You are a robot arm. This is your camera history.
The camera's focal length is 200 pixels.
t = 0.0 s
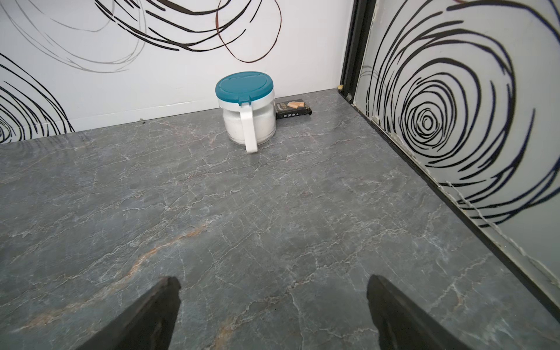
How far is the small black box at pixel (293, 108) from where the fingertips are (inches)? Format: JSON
{"value_in": 12.5}
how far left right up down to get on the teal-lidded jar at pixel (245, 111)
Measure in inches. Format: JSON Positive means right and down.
{"right_in": -1.3, "down_in": -1.6}
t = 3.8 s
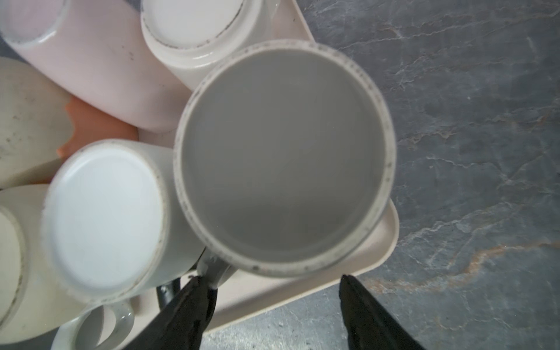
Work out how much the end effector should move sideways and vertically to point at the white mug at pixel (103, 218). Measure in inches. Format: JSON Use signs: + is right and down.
{"right_in": -2.9, "down_in": -1.3}
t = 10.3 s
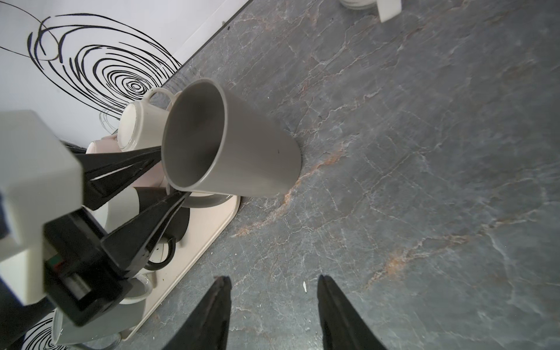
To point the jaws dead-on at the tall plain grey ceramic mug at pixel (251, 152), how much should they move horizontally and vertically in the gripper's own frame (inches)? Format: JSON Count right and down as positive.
{"right_in": -0.6, "down_in": -1.4}
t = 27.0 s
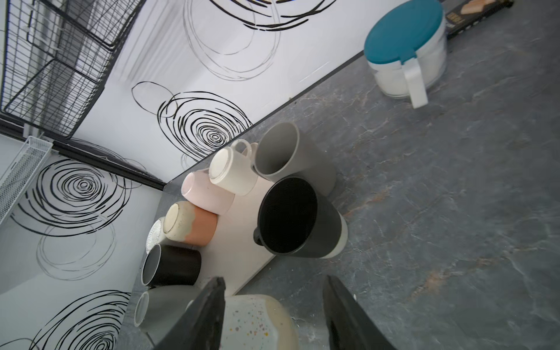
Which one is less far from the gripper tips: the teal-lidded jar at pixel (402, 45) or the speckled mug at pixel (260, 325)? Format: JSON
{"value": "speckled mug"}
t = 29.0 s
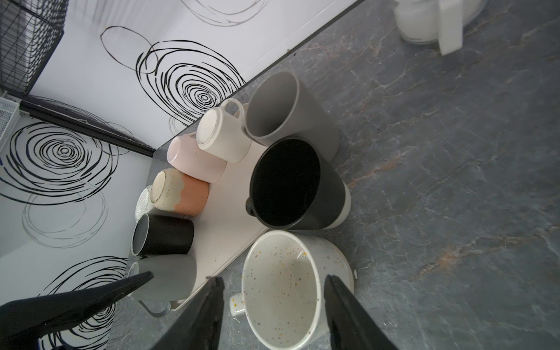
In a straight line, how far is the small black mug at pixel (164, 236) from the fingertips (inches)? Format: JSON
{"value_in": 15.1}
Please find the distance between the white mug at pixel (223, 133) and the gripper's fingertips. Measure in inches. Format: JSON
{"value_in": 11.9}
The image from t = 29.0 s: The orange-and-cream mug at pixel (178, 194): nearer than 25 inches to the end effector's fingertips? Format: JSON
{"value": true}
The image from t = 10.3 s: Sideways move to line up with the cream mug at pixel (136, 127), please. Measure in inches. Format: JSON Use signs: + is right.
{"right_in": -7.7}
